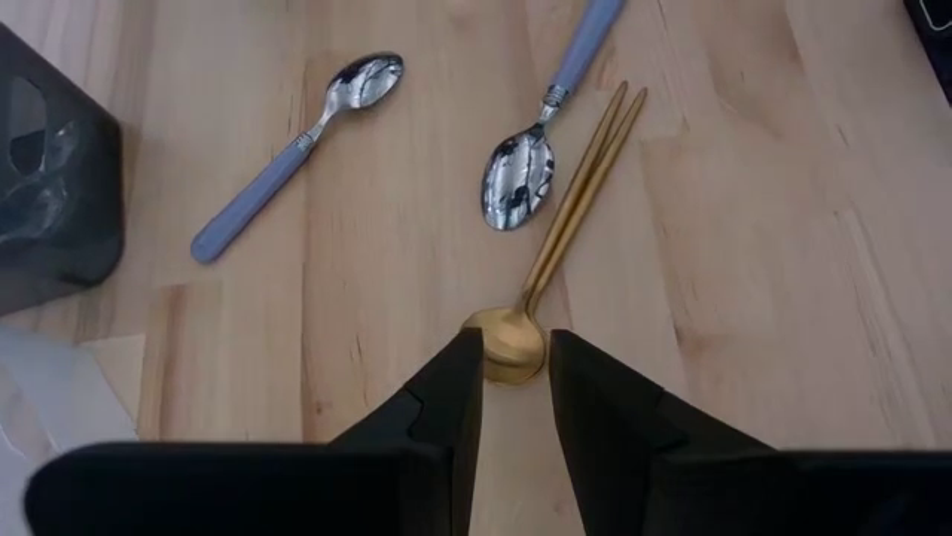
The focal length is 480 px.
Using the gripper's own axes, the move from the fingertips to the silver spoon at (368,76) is 7.6 cm to the left, 6.7 cm up and 20.8 cm forward.
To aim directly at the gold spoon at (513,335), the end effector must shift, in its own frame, down.
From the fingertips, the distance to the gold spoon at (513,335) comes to 10.7 cm.
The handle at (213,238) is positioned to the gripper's left.
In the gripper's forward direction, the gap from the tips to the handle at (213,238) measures 16.2 cm.
